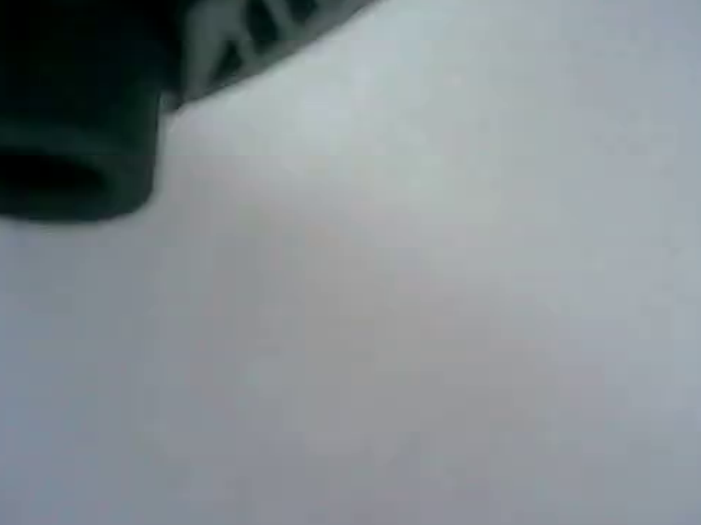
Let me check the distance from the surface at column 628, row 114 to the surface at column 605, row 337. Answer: 2.0in.
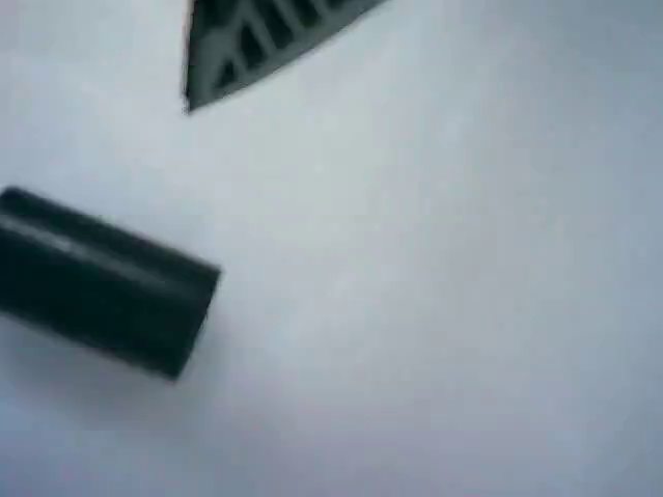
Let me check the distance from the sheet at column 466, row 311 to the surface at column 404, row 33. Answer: 4.7in.
